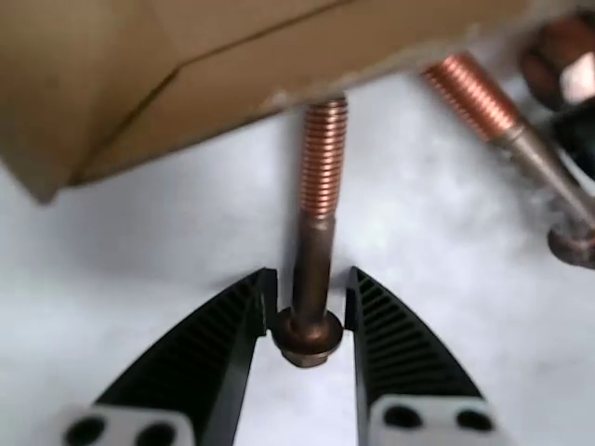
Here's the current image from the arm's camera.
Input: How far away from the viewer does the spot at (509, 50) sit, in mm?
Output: Around 103 millimetres.
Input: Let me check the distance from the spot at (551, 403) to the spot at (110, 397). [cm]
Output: It's about 17.1 centimetres.
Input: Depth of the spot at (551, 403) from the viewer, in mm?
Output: It's 172 millimetres away.
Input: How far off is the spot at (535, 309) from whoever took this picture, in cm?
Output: 14.5 centimetres from the camera.
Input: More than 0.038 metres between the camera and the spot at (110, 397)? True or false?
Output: True.
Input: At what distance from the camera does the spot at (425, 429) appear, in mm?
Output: The spot at (425, 429) sits about 72 millimetres away.
